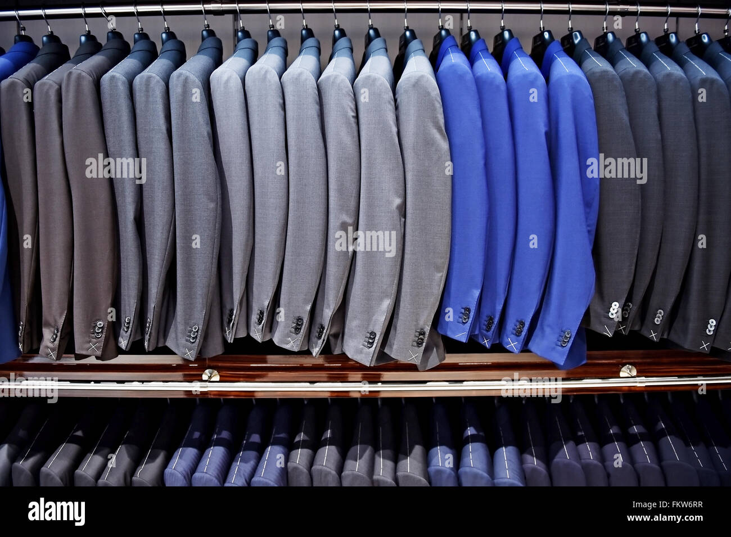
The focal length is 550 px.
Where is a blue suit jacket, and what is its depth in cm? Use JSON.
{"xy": [568, 210], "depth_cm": 113.7}
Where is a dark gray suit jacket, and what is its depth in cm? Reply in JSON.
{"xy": [195, 208], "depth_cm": 114.7}
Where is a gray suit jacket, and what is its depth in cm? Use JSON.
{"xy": [421, 215], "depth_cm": 113.8}
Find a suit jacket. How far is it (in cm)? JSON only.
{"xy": [375, 211], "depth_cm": 113.7}
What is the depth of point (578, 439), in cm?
137.0
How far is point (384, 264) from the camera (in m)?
1.150
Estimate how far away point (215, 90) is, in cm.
115.6
